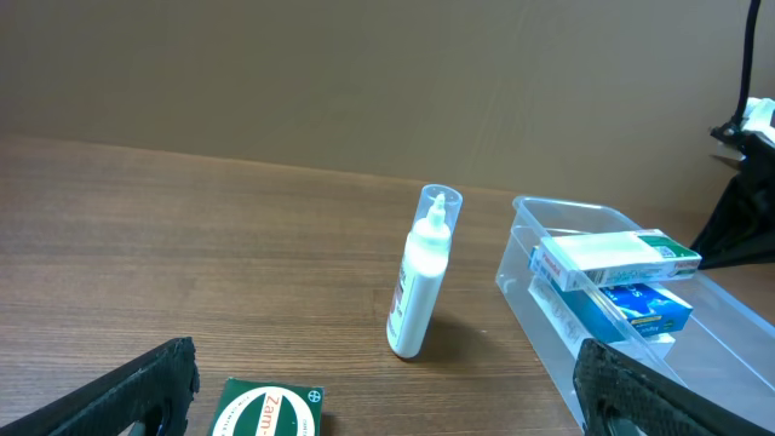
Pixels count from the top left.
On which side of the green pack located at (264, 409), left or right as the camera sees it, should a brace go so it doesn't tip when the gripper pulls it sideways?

right

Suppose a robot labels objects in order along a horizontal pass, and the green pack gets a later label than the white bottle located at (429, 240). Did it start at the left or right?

right

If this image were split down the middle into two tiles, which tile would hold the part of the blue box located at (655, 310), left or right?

right

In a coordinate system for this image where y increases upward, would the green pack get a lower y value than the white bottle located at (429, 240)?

yes

